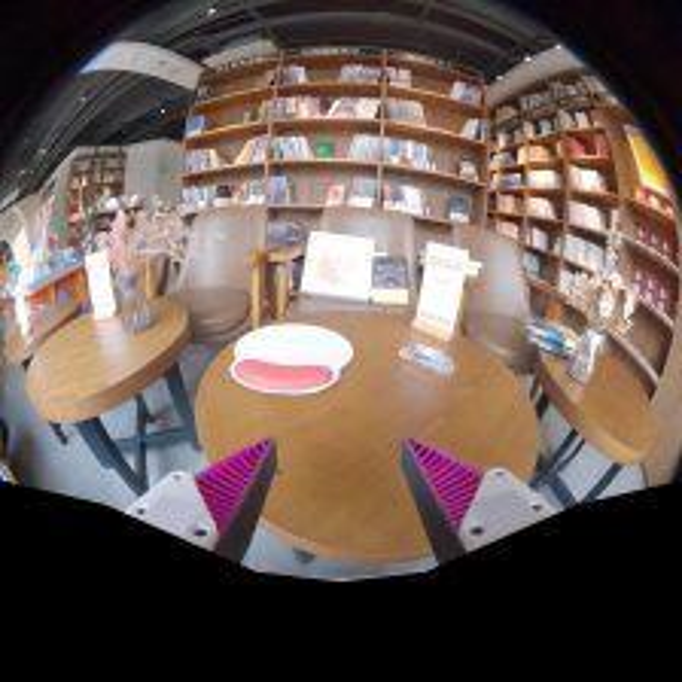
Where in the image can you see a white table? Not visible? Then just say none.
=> none
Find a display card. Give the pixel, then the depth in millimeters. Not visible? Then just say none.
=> (x=339, y=266), 1147 mm
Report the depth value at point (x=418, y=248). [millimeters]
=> 2246
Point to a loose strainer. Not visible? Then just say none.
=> none
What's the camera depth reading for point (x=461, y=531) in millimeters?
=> 63
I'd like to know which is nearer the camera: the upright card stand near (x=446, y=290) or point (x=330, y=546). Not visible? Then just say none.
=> point (x=330, y=546)
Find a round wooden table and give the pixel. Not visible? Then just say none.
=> (x=351, y=458)
